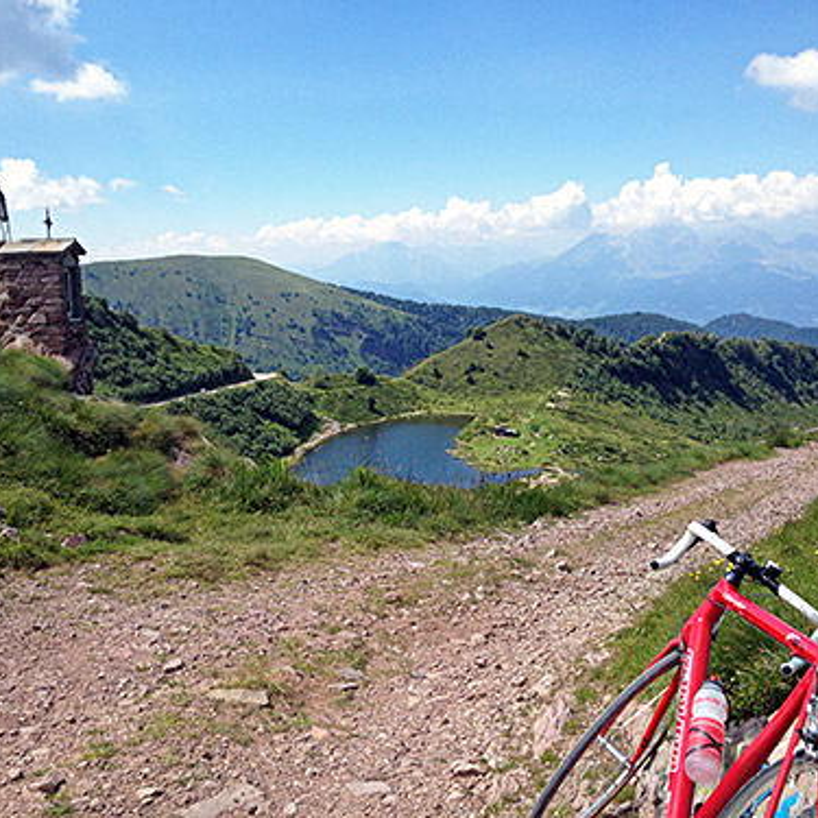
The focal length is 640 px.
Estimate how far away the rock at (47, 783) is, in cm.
444.1
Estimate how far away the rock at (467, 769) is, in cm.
492.6
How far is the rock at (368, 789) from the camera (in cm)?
478.5
